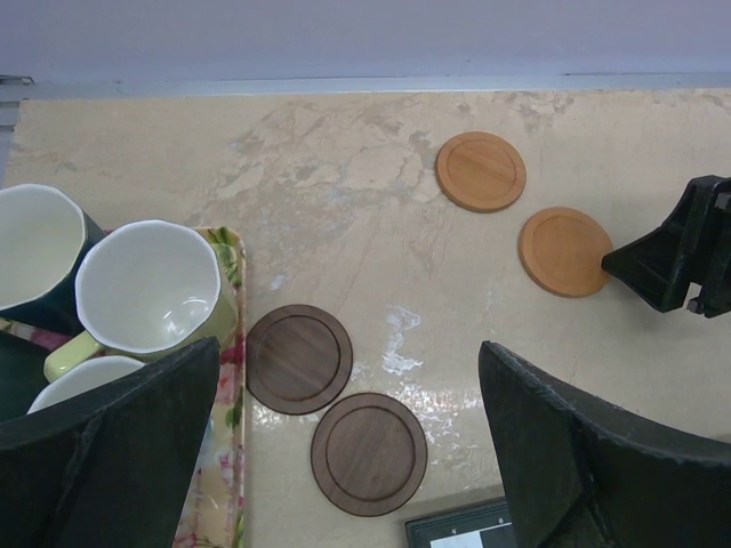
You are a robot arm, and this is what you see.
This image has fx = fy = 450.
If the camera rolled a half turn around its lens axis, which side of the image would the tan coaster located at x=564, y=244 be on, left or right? Left.
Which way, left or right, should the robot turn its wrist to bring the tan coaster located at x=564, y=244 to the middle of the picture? Right.
